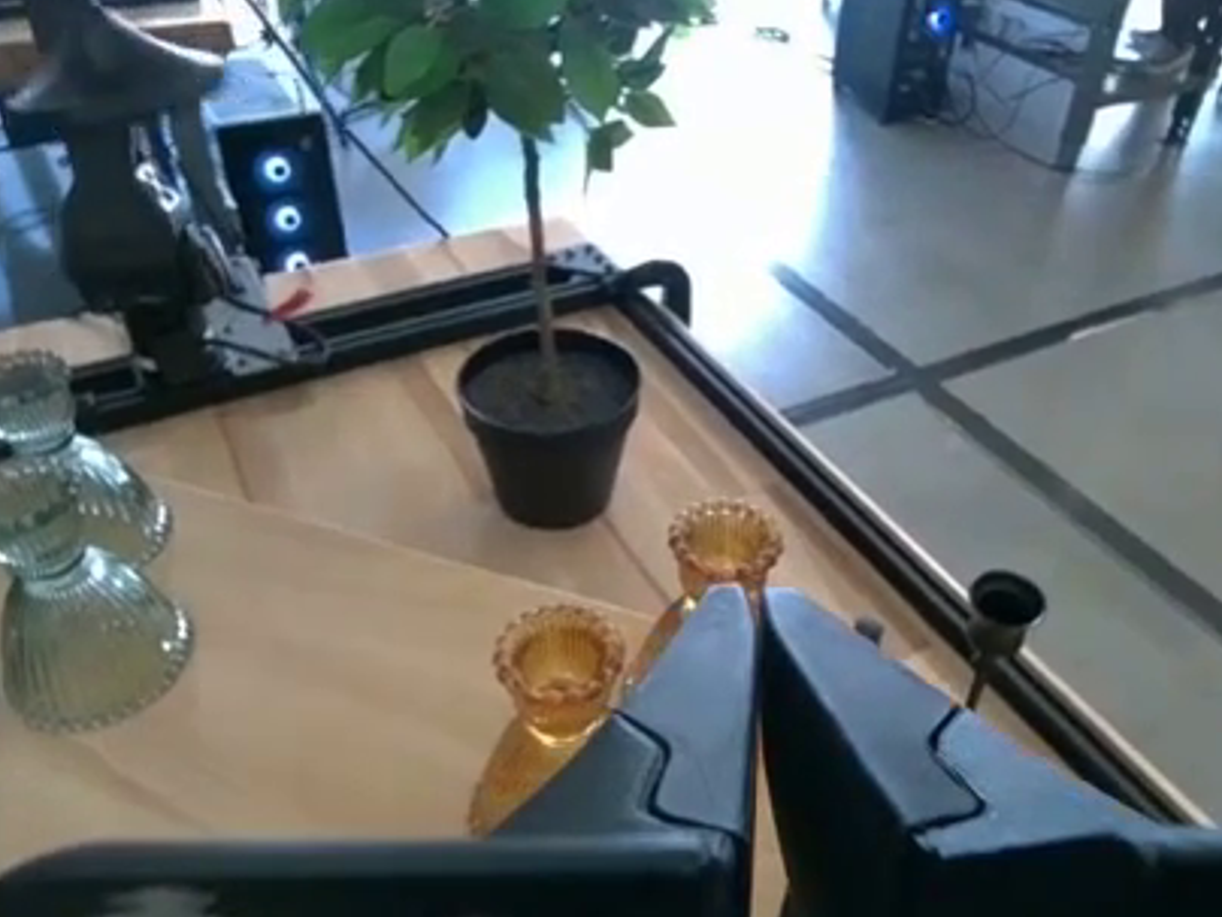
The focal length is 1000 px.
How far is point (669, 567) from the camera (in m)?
0.658
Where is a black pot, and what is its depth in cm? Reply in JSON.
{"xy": [552, 464], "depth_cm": 62.5}
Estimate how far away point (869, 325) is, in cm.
254.6
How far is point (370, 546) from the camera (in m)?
0.454
